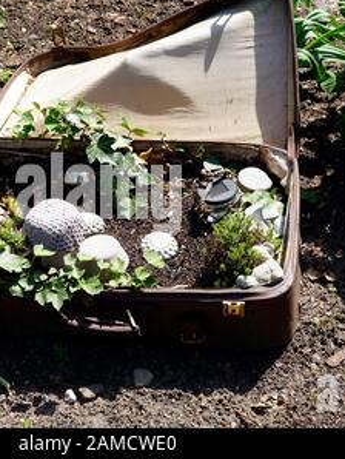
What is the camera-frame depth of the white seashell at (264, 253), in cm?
383.4
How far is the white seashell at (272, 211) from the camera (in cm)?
405.1
